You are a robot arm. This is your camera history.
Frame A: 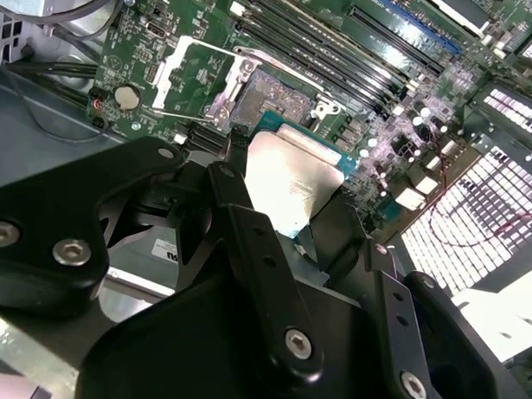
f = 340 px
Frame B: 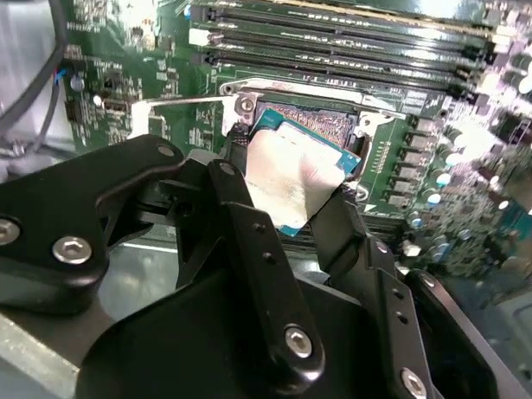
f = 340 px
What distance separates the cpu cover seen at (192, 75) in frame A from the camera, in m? about 0.283 m
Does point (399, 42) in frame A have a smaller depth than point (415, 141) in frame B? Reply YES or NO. NO
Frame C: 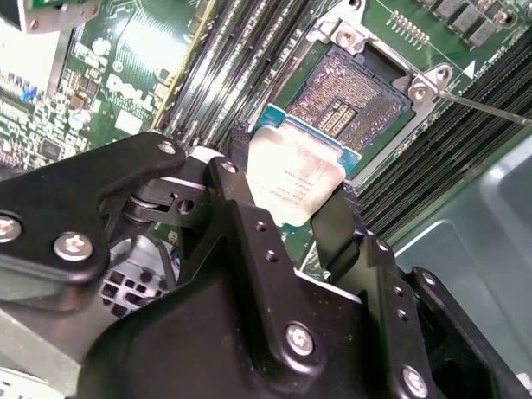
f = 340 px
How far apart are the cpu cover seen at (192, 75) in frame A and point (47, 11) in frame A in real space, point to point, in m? about 0.113 m
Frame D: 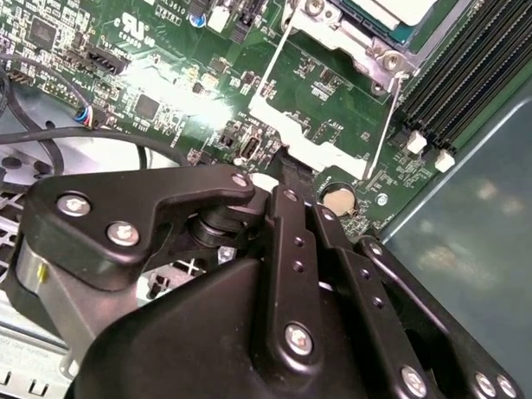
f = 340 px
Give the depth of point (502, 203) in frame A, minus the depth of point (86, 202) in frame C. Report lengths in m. 0.179 m
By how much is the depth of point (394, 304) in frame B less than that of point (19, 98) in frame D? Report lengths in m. 0.108 m
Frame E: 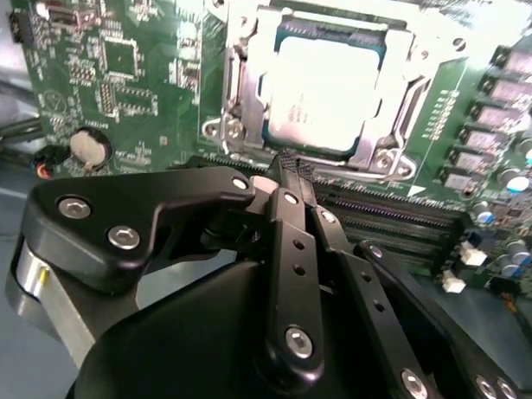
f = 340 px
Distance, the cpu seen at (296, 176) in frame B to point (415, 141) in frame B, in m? about 0.097 m
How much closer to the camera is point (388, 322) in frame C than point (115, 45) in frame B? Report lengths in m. 0.106 m
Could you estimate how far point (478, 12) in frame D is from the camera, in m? about 0.161 m
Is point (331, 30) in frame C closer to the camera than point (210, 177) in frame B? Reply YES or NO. NO
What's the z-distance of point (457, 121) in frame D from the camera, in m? about 0.185 m
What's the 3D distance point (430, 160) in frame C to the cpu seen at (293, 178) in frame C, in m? about 0.096 m
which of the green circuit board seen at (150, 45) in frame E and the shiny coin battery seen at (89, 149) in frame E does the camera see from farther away the shiny coin battery
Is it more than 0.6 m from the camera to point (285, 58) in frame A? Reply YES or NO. NO
